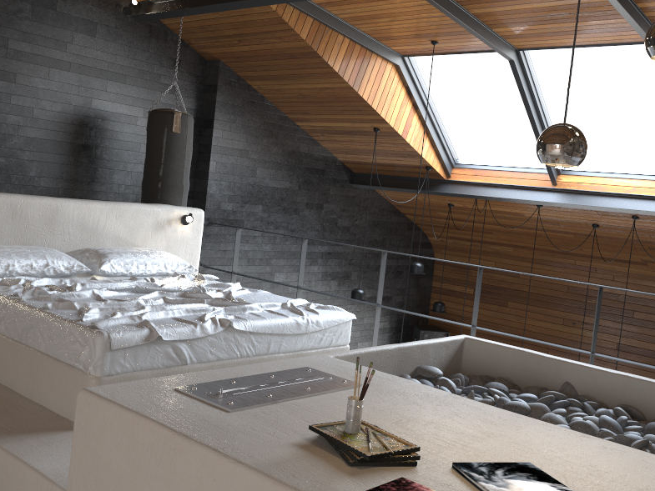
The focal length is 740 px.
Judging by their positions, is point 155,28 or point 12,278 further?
point 155,28

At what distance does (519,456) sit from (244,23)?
5.35 m

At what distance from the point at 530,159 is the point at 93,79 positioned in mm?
4633

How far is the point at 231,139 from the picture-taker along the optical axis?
7.97 metres

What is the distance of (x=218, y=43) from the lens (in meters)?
7.35

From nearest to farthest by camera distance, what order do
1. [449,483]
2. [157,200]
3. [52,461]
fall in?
[449,483]
[52,461]
[157,200]

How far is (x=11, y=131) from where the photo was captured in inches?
246

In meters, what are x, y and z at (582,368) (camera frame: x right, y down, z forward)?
(1.35, 0.65, 3.97)

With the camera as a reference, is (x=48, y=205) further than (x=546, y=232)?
No

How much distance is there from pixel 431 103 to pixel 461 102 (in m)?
0.37

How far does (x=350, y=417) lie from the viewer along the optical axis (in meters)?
2.27

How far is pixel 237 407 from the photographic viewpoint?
250 cm

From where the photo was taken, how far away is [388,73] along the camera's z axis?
7.66m

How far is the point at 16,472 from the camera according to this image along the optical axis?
9.15 feet

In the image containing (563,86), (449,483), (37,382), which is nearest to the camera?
(449,483)

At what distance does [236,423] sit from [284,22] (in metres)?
4.85

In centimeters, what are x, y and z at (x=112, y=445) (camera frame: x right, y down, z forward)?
(-70, 65, 240)

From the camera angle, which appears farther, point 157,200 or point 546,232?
point 546,232

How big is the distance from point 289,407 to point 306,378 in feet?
1.26

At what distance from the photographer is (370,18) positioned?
6790mm

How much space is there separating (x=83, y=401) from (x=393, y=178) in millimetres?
7090

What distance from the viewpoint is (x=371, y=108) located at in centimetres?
757

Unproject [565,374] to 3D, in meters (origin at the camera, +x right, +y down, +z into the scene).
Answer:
(1.27, 0.69, 4.04)
